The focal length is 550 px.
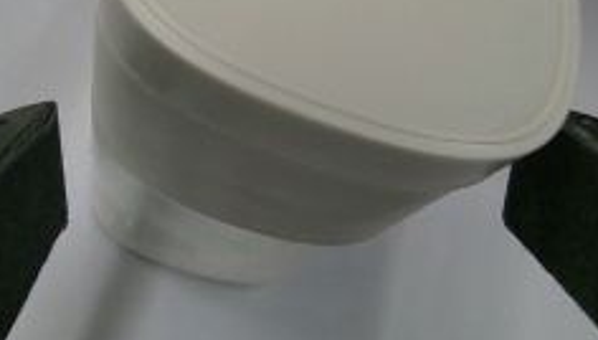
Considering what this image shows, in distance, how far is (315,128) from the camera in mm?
71

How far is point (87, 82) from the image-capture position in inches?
6.99

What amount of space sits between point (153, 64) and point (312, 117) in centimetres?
2.2

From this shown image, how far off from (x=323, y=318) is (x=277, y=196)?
0.100 m

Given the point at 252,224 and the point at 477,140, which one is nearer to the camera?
the point at 477,140

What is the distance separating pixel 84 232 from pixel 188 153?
93 mm

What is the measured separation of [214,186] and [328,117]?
0.094 feet

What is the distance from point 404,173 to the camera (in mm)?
80

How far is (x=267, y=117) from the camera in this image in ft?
0.234

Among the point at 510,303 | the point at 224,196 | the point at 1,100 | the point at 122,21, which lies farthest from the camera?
the point at 510,303

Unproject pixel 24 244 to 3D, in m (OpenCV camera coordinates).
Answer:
(-0.042, 0.012, 0.080)

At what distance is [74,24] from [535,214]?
0.157 meters

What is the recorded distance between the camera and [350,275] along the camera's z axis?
187mm

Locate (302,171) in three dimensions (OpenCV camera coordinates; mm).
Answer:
(0, 0, 80)

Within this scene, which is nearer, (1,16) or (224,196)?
(224,196)

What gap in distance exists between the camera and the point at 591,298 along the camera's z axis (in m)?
0.090

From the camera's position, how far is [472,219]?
21.0cm

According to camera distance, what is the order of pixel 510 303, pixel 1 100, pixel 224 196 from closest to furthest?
pixel 224 196 < pixel 1 100 < pixel 510 303

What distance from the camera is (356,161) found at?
77 mm

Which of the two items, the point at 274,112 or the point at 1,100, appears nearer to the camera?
the point at 274,112

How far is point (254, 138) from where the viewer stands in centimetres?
7.5

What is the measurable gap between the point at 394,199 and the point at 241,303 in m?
0.097

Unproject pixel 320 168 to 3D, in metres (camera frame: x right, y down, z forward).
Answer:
(0.003, 0.000, 0.079)
